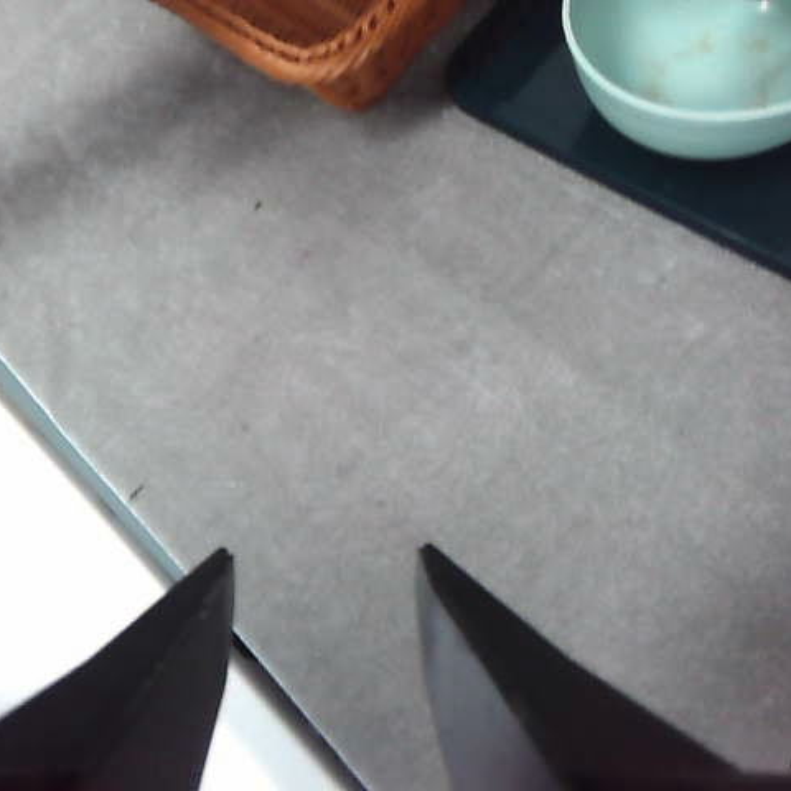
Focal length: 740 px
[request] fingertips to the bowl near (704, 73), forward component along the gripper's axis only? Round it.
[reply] Close to 25cm.
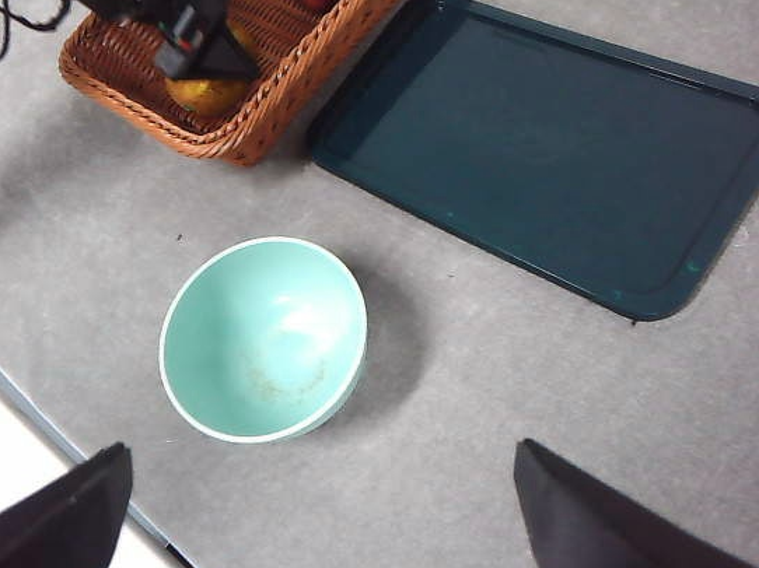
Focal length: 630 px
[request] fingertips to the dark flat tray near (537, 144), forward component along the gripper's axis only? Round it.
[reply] Close to 31cm.
